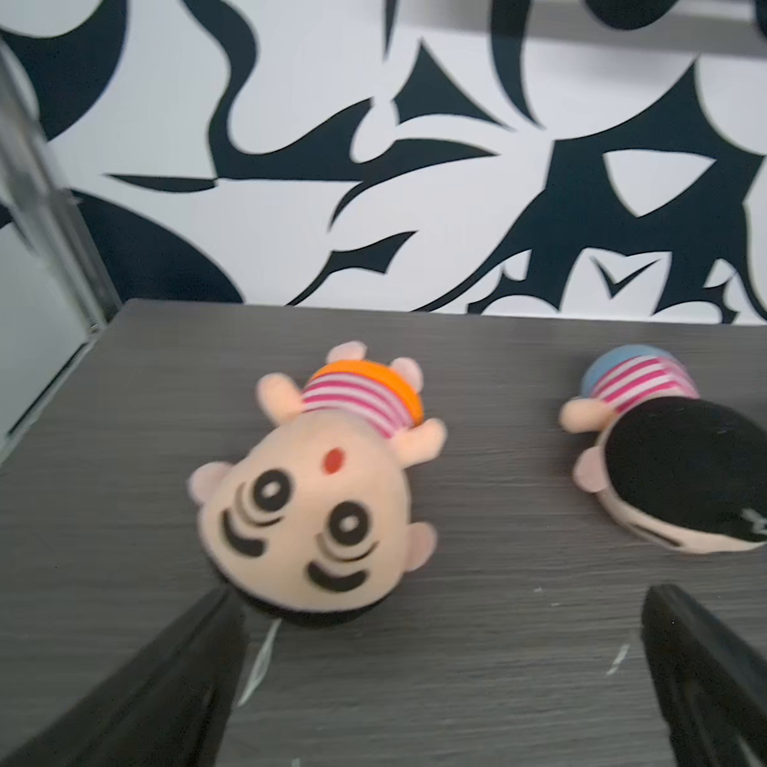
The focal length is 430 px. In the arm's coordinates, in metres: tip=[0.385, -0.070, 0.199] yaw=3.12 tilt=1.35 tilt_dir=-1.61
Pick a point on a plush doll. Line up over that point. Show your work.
Plush doll: pixel (308, 512)
Going straight down, the gripper lands: below the picture
Error right in the picture ≈ -0.056 m
Error up in the picture ≈ 0.084 m
Picture right, in the arm's axes = (cos(yaw), sin(yaw)) = (cos(3.12), sin(3.12)) = (-1.000, 0.022)
Picture up, in the arm's axes = (-sin(yaw), cos(yaw)) = (-0.022, -1.000)
Move = error right * picture right + error up * picture up = -0.056 * (-1.000, 0.022) + 0.084 * (-0.022, -1.000) = (0.054, -0.085) m
New position = tip + move = (0.385, -0.070) + (0.054, -0.085) = (0.439, -0.155) m
Distance to move = sqrt(0.054^2 + (-0.085)^2) = 0.101 m
Already lined up (within 0.02 m)? 0.101 >= 0.02, so no
